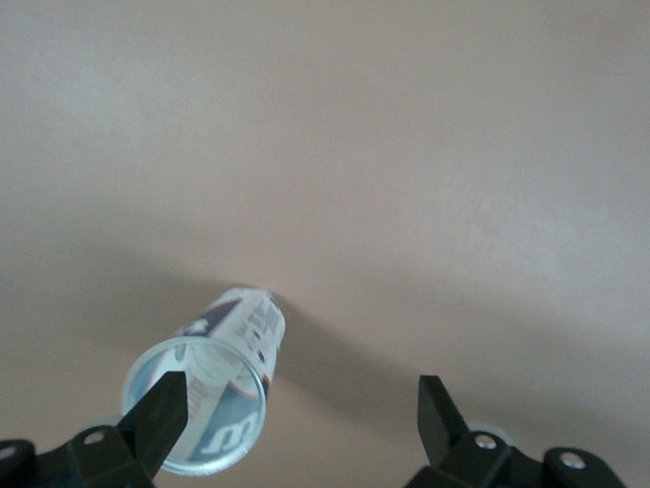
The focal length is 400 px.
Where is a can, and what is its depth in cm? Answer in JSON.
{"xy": [215, 343], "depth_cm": 24.2}
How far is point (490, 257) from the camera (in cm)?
41.0
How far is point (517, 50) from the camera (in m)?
0.395
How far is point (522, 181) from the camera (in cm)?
40.5
